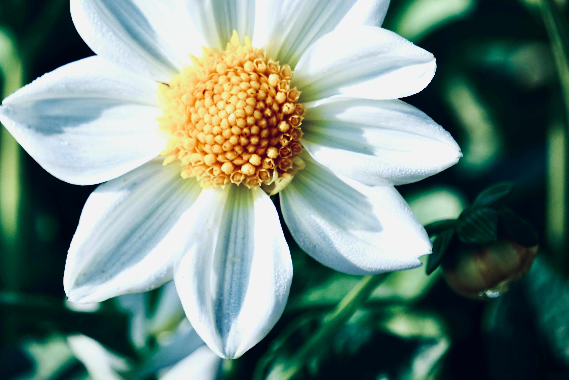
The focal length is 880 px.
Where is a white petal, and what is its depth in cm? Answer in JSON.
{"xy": [234, 270], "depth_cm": 15.0}
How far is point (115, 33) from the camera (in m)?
0.151
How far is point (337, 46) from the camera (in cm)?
14.5
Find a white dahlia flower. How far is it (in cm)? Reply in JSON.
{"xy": [234, 121], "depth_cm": 15.3}
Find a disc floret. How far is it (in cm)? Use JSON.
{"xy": [234, 117], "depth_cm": 15.3}
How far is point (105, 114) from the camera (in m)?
0.152
